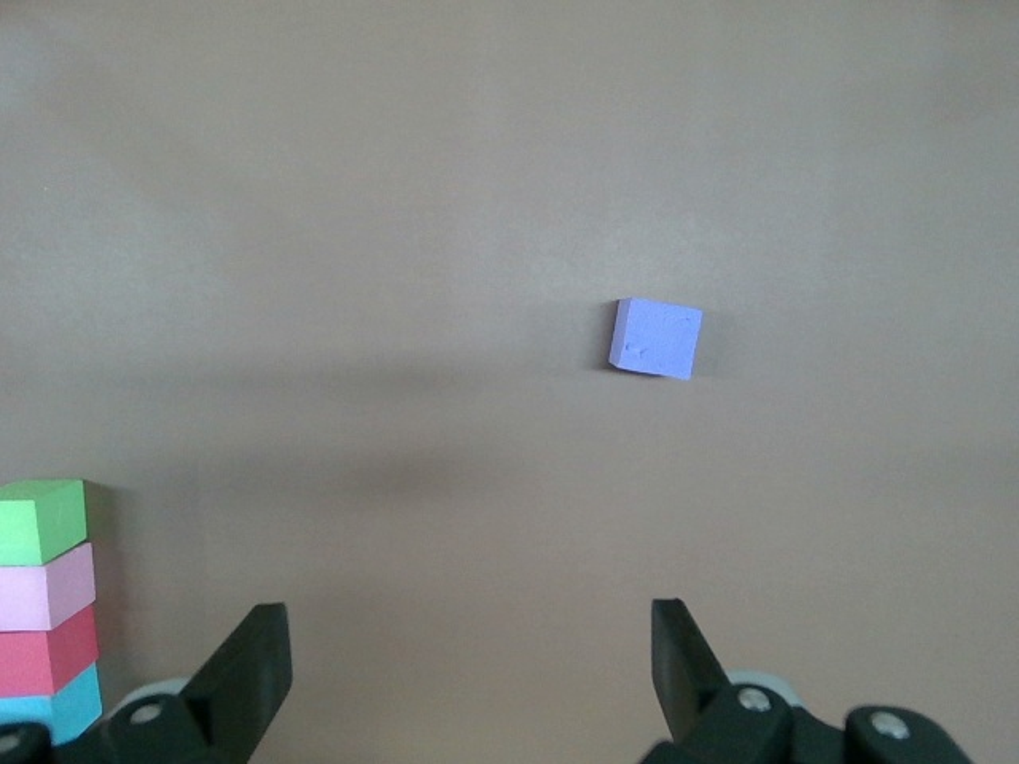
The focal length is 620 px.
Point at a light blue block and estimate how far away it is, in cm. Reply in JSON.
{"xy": [69, 712], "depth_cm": 54.3}
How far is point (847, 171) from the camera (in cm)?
54.6
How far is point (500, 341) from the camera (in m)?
0.567
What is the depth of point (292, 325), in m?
0.567
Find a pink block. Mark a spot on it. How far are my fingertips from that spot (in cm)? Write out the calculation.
Where the fingertips would meet: at (473, 608), depth ≈ 16.4 cm
Pink block: at (40, 596), depth ≈ 51.3 cm
Ahead = object depth - fingertip depth = 51.3 - 16.4 = 34.9 cm
Right of the fingertips ≈ -38.7 cm
Down from the fingertips ≈ 11.8 cm
Straight-line distance = √(ahead² + right² + down²) = √(34.9² + (-38.7)² + 11.8²) = 53.4 cm
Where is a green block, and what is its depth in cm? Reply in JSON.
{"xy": [40, 510], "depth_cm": 52.5}
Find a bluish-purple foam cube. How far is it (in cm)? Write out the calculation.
Pixel: (656, 333)
Opposite edges: (615, 331), (695, 345)
Apparent size = √((695 - 615)² + (345 - 331)²) = 81 px
Actual size ≈ 6.6 cm
Distance from the camera = focal length · actual size / apparent size = 620 · 6.6 / 81 = 50.5 cm
